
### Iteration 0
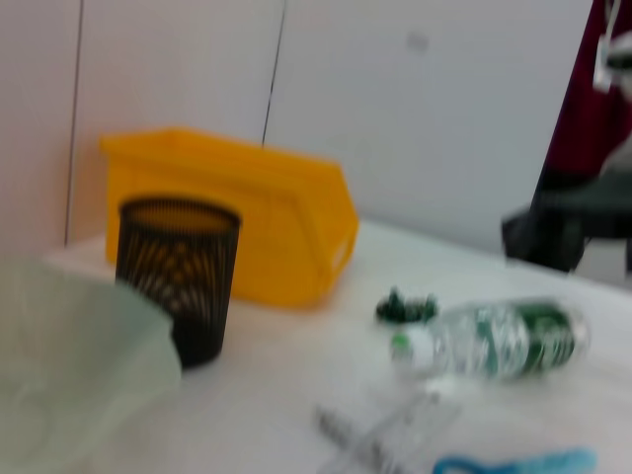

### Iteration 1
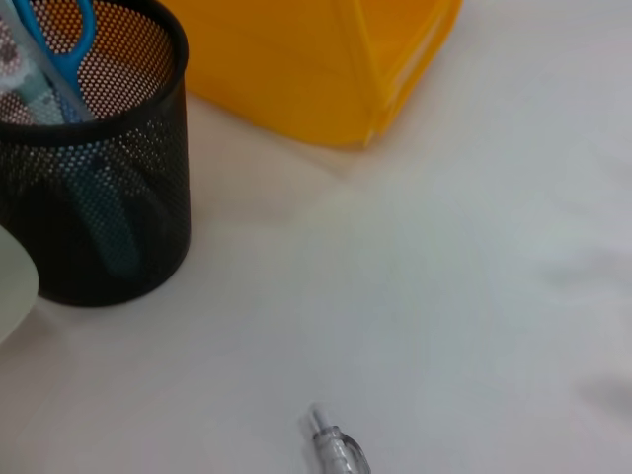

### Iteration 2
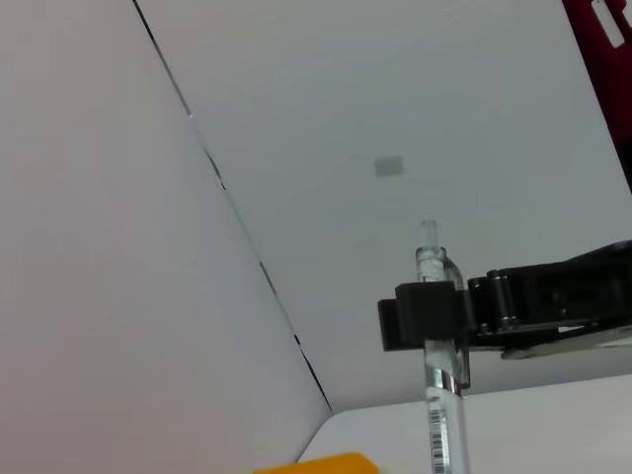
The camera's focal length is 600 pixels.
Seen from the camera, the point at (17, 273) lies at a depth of 18.7in.
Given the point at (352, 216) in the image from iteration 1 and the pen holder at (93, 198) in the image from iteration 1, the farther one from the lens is the point at (352, 216) in the image from iteration 1.
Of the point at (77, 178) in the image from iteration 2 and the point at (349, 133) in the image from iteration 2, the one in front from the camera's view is the point at (77, 178) in the image from iteration 2.
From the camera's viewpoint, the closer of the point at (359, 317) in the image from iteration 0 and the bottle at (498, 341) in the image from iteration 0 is the bottle at (498, 341) in the image from iteration 0.
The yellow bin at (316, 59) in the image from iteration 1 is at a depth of 10.9in.
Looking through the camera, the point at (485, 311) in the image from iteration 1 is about 11.2in away.
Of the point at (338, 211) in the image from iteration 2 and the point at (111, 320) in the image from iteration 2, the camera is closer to the point at (111, 320) in the image from iteration 2.
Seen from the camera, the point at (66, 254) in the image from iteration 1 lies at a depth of 9.1in.
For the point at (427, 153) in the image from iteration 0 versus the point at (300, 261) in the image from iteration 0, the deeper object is the point at (427, 153) in the image from iteration 0.
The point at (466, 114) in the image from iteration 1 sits 14.5in from the camera.
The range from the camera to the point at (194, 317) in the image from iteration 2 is 24.4in.
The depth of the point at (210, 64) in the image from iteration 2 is 26.6in.
